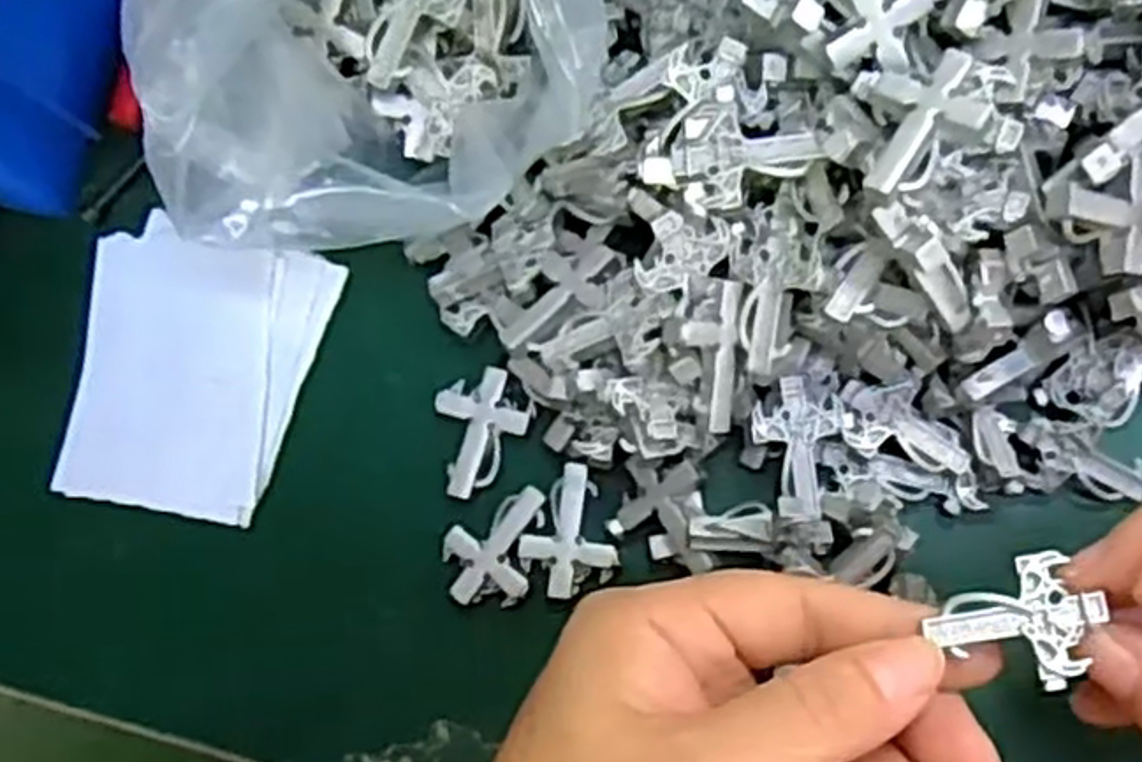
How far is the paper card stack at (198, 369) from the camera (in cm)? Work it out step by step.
Edges: (160, 210), (103, 502)
Real span ≈ 8.0 cm
Span in the image = sqrt((160 - 103)^2 + (502 - 210)^2) = 298 px
Focal length ≈ 1150 px
Depth = focal length * real span / span in the image = 1150 * 8.0 / 298 = 30.9 cm
